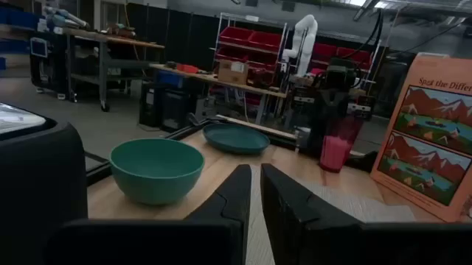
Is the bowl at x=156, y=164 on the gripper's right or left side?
Left
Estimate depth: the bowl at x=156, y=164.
439 mm
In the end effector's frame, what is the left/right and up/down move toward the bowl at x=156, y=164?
160 mm left, then 146 mm down
